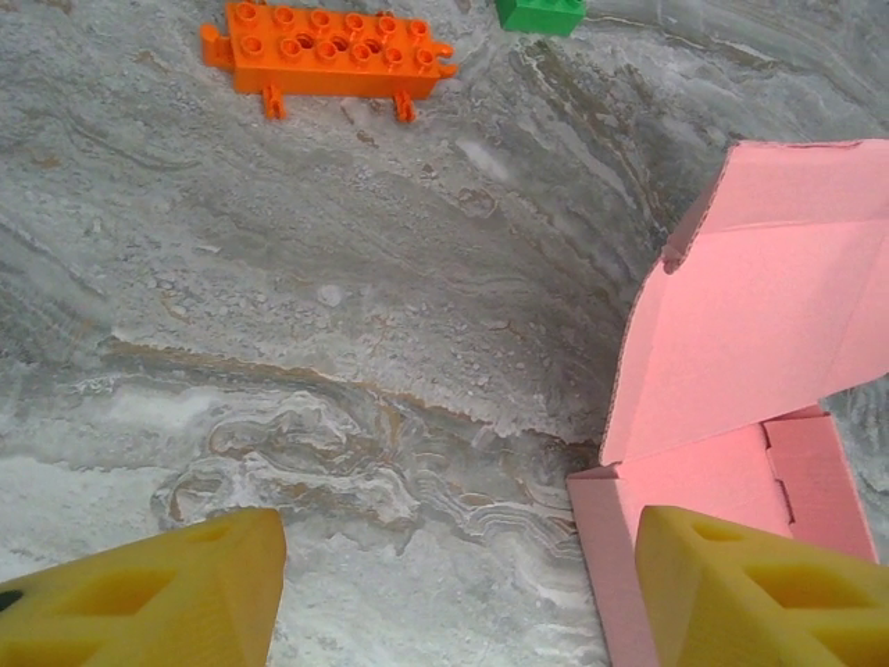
To face the green brick head-on, the hand should translate 1.6 inches to the right and 4.0 inches up.
As far as I can tell, the paper box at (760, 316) is 9.4 inches from the camera.
The paper box lies to the gripper's right.
Looking through the camera, the green brick is about 12.3 inches away.
